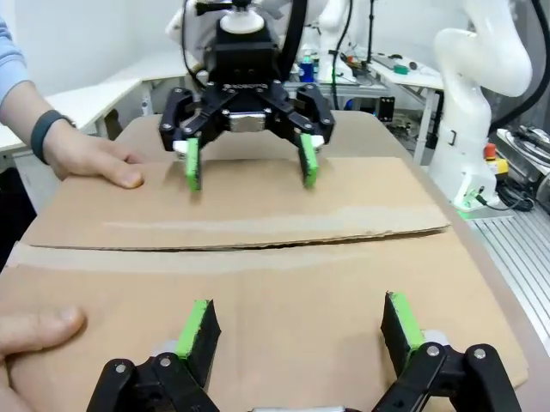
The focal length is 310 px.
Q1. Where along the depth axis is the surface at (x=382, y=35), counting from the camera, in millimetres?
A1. 2483 millimetres

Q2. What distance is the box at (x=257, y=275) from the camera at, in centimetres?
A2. 19.1 centimetres

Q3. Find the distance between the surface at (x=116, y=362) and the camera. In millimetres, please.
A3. 96 millimetres

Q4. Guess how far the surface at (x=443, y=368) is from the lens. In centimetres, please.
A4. 8.7 centimetres

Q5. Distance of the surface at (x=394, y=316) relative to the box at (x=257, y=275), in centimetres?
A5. 9.3 centimetres

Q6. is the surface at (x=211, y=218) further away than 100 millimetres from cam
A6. yep

